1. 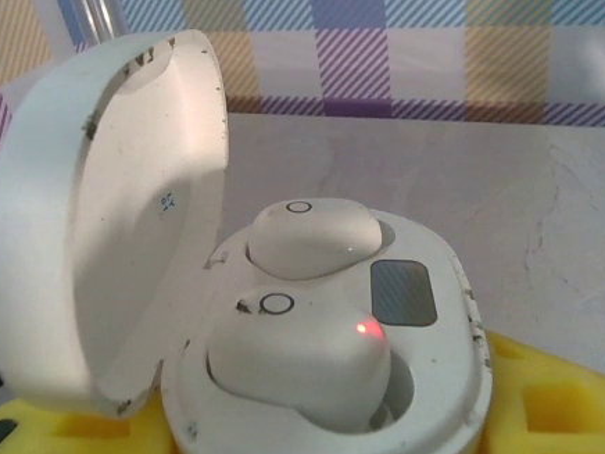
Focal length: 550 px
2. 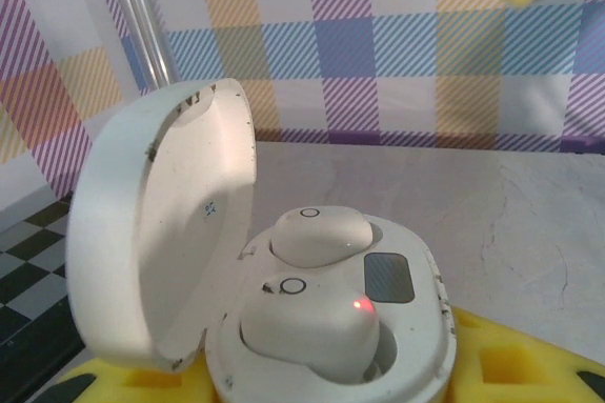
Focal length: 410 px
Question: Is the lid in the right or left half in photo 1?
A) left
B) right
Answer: A

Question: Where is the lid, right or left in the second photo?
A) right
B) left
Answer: B

